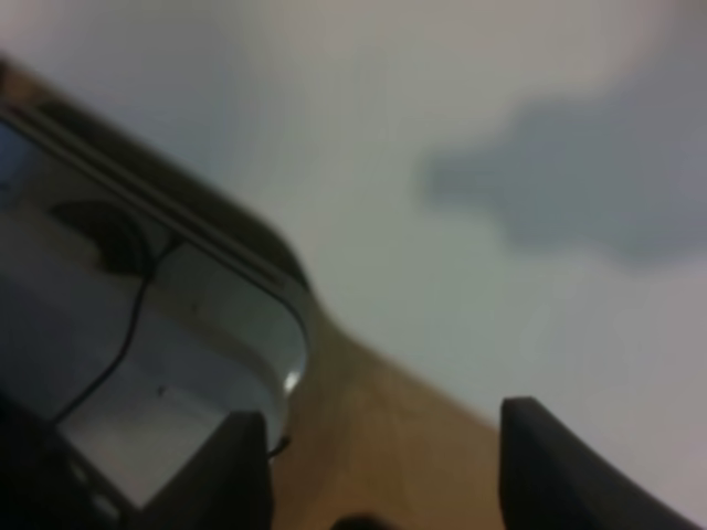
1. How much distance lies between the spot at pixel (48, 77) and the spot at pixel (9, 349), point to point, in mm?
roughly 281 millimeters
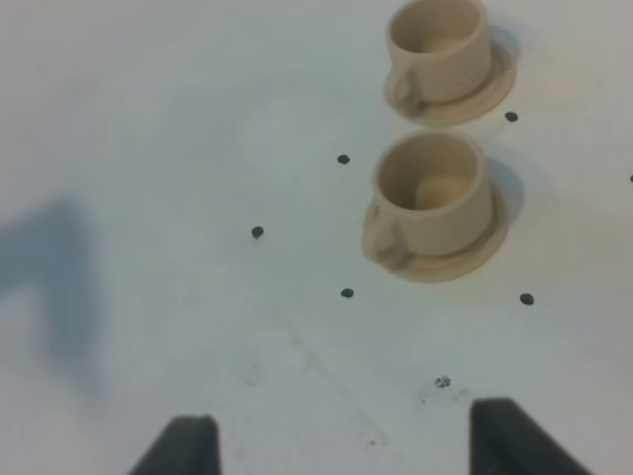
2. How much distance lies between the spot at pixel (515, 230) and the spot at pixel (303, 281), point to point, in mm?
roughly 108 millimeters
